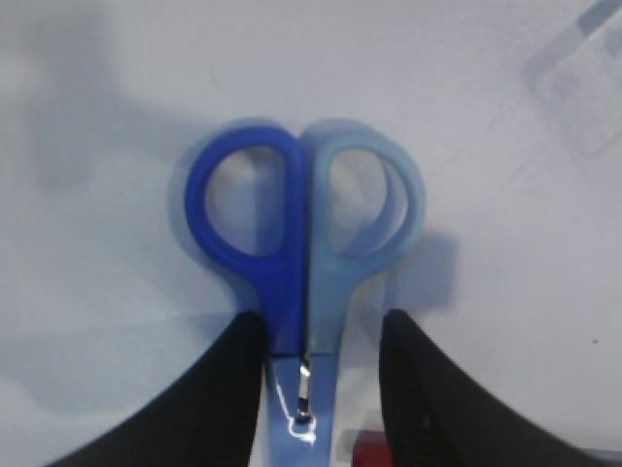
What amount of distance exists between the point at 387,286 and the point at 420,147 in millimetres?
35

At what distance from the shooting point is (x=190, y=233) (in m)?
0.106

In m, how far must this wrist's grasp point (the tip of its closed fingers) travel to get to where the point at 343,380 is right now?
0.014

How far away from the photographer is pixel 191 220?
4.10 inches

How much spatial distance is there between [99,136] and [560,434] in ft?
0.487

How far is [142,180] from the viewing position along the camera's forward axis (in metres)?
0.104

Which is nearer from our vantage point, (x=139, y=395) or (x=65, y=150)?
(x=65, y=150)

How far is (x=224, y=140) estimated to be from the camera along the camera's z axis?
0.101 metres

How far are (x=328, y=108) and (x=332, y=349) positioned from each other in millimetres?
58

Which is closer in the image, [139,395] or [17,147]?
[17,147]

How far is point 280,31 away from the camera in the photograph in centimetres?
9.8

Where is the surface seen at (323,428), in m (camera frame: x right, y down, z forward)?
(0.003, 0.054, 0.124)

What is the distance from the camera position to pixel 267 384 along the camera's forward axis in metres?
0.119

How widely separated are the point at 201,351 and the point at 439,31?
0.092m

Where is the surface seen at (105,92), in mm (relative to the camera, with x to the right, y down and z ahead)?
(-42, -25, 98)

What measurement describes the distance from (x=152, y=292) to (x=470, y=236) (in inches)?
3.06

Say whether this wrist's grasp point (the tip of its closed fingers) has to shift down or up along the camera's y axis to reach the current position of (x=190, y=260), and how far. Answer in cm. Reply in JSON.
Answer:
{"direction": "up", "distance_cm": 2.2}

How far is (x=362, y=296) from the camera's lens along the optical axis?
12.0 cm

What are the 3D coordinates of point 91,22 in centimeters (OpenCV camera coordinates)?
(-4.3, -3.8, 9.4)

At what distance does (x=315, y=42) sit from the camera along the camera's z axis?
0.100 metres

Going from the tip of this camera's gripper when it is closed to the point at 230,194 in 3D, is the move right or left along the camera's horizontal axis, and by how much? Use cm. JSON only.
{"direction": "left", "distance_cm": 2.0}

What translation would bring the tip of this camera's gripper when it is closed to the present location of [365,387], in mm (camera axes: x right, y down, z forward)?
(12, 14, 8)

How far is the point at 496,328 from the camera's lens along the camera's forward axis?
12.7cm
